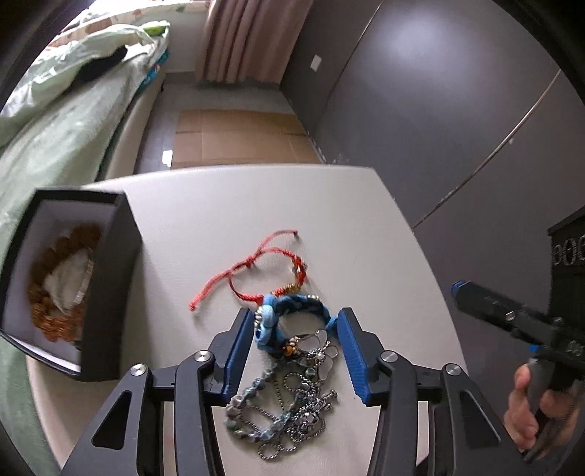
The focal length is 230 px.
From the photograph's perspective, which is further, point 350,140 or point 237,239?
point 350,140

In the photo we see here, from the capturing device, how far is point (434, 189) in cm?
53.0

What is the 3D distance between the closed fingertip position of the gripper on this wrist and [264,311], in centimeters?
1.8

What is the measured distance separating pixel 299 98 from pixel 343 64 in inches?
17.09

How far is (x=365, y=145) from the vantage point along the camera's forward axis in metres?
0.754

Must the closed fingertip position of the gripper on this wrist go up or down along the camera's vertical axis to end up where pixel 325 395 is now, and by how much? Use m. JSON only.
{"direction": "down", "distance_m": 0.074}

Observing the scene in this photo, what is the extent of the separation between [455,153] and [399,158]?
0.672ft

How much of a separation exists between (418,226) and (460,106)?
0.392m

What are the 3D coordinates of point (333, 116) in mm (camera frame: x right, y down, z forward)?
(183, -634, 880)

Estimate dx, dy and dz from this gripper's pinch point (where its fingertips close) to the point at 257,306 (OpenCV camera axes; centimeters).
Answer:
(-2.8, 0.5, 3.8)

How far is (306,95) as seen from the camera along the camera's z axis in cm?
103.8

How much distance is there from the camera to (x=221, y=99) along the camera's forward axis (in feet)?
3.471

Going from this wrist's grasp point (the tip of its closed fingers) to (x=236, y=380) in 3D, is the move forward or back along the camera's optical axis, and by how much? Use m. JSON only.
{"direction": "back", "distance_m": 0.057}

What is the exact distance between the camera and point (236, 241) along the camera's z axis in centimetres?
18.6

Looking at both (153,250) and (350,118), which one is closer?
(153,250)

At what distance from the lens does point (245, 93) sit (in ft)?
3.829

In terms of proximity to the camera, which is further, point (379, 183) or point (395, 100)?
point (395, 100)

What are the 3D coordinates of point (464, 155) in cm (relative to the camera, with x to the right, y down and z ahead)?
(44.1, -25.9, 41.7)

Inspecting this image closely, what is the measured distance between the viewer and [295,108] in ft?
3.873

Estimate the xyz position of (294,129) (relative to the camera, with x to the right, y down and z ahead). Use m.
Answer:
(0.003, -0.679, 1.092)

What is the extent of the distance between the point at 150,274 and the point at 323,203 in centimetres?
18.3

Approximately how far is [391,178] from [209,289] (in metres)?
0.701

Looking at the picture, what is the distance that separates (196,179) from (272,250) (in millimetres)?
108

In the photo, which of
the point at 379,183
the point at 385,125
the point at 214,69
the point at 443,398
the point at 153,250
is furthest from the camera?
the point at 214,69

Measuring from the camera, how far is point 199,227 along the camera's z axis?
18.1 cm

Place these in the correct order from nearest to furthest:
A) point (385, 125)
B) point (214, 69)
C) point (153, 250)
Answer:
point (153, 250) → point (385, 125) → point (214, 69)

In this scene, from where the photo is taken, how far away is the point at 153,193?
17.9 centimetres
